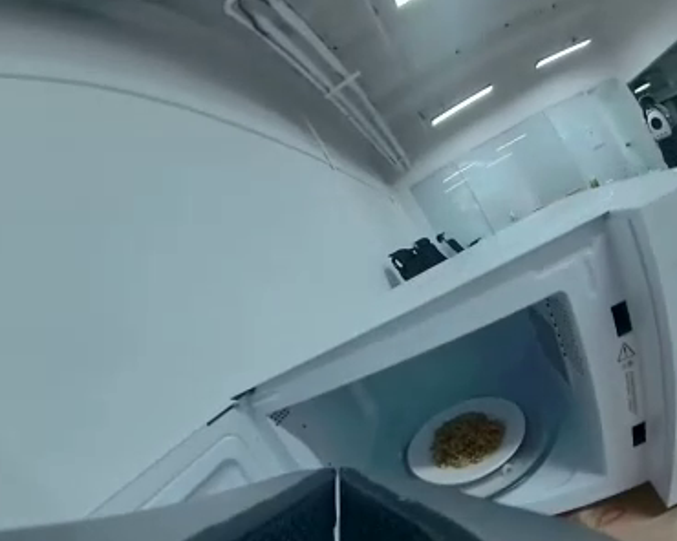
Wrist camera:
Query: Point [139, 123] is it farther from camera than point [399, 262]?
A. Yes B. No
Result: B
Query: At what distance from the camera does point [319, 370] appear?
A. 0.33 m B. 0.21 m C. 0.53 m D. 0.84 m
Result: B
Query: Tell me if point [562, 401] is nearer to the camera than 0.1 m.
A. Yes B. No
Result: B
Query: Which lies at the greater depth: point [116, 483] or point [211, 134]?
A. point [116, 483] B. point [211, 134]
Result: B
